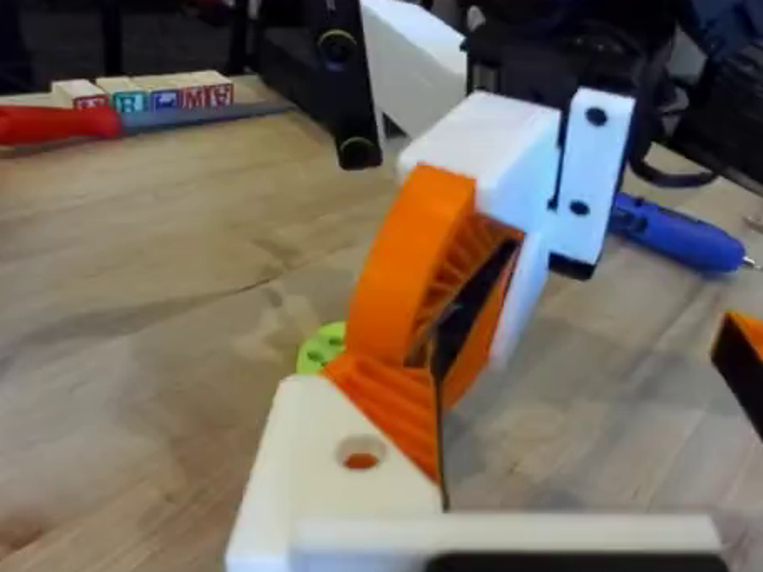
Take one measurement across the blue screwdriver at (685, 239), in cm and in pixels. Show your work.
Actual span ≈ 4.3 cm
Edge pixels: (677, 259), (695, 219)
Apparent span = √((695 - 677)² + (259 - 219)²) = 44 px
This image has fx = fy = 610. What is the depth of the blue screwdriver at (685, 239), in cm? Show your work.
Distance = focal length × actual span / apparent span = 610 × 4.3 / 44 = 59.6 cm
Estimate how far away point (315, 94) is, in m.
0.639
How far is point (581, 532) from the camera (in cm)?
8.9
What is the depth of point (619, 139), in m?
0.196
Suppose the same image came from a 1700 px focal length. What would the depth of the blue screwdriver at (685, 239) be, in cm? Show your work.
Distance = focal length × actual span / apparent span = 1700 × 4.3 / 44 = 166.1 cm
